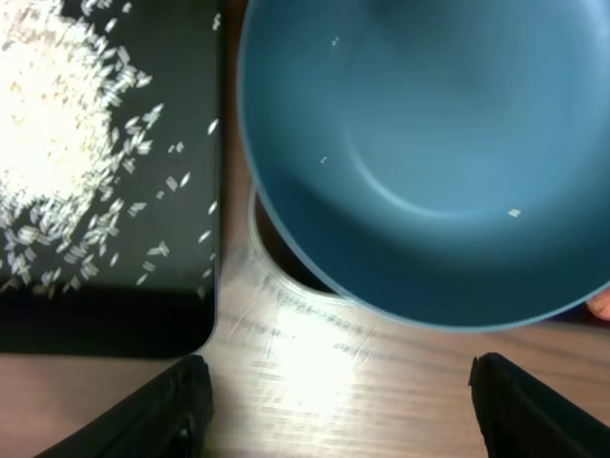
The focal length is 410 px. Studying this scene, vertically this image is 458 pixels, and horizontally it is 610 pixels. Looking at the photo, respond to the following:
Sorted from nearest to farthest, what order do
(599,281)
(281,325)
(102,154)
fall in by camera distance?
(599,281), (102,154), (281,325)

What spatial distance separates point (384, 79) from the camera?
0.197 m

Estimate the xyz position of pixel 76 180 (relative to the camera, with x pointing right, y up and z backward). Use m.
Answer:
(-0.111, 0.024, -0.210)

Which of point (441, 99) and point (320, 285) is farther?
point (320, 285)

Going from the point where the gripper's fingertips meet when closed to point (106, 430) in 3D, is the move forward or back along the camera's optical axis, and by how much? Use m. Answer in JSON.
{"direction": "back", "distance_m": 0.032}

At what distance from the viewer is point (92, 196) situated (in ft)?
0.700

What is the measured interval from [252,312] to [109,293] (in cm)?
7.6

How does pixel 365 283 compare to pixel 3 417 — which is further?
pixel 3 417

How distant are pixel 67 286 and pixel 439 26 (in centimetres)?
23.0

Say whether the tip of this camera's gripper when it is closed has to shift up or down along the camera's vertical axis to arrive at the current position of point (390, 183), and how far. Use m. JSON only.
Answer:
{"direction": "up", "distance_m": 0.057}

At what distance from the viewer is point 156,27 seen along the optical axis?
193 mm

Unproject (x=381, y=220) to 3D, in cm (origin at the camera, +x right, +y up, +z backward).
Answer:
(4.1, 0.4, -21.4)

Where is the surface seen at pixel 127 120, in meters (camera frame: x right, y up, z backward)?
(-0.084, 0.052, -0.203)

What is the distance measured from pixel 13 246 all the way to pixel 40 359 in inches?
2.66

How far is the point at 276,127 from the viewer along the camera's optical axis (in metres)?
0.178

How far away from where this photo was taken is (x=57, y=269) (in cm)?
22.4

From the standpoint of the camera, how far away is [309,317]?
0.234 metres

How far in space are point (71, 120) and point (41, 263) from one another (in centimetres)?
7.7

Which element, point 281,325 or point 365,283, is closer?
point 365,283

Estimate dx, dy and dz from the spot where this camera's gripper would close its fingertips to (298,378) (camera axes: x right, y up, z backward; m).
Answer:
(-0.011, -0.055, -0.151)

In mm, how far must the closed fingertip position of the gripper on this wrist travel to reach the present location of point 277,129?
115

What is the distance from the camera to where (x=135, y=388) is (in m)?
0.247

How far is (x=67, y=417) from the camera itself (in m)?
0.253

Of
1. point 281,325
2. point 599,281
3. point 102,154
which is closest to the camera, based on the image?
point 599,281

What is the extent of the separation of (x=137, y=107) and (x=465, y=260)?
0.180 m

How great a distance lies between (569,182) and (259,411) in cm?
22.0

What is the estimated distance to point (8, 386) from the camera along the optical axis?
0.246 meters
